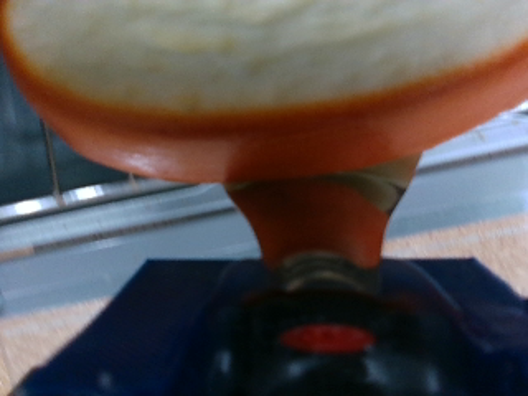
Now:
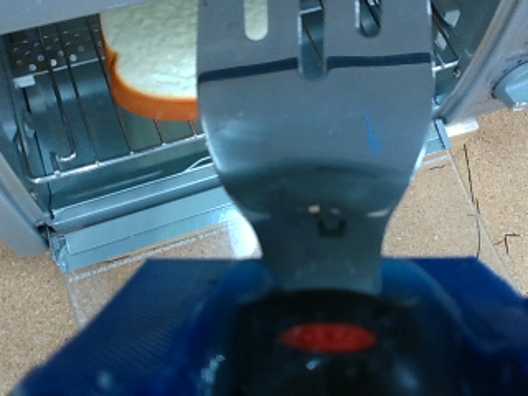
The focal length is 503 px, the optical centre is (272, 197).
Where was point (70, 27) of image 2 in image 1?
out of view
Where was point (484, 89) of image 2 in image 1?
out of view
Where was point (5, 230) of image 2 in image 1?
out of view
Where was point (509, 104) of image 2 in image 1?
out of view
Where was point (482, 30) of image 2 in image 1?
out of view
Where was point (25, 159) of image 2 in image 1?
out of view
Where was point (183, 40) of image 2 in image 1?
out of view
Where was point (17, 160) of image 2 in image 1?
out of view
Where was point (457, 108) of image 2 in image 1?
out of view
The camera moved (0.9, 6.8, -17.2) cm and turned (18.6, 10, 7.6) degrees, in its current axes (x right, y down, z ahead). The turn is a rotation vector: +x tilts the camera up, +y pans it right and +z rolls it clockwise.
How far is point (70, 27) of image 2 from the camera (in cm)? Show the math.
Same point in image 1: out of view, so can't triangulate
Depth ≈ 33.4 cm
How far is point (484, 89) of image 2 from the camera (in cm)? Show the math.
Same point in image 1: out of view, so can't triangulate
Depth ≈ 35.0 cm
